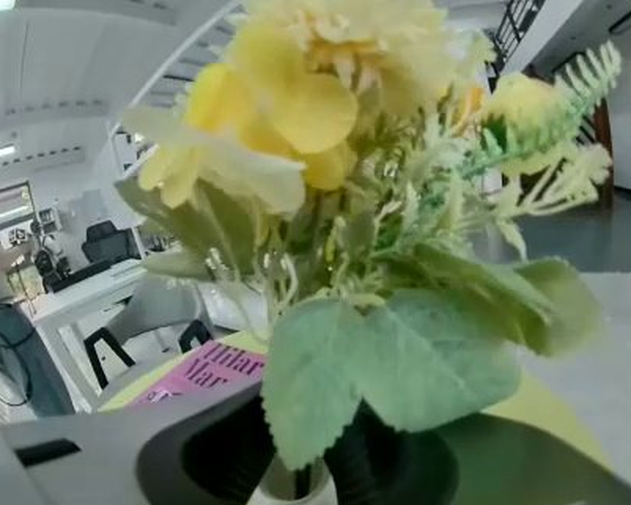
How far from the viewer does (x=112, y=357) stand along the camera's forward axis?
1210 mm

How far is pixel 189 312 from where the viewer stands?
82.0 centimetres

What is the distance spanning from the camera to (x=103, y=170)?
3.717 meters

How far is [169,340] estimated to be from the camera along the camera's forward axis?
1.581 metres

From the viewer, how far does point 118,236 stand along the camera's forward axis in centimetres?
217.5

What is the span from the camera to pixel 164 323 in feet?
2.734

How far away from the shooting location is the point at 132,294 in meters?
0.839

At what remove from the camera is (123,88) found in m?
2.087
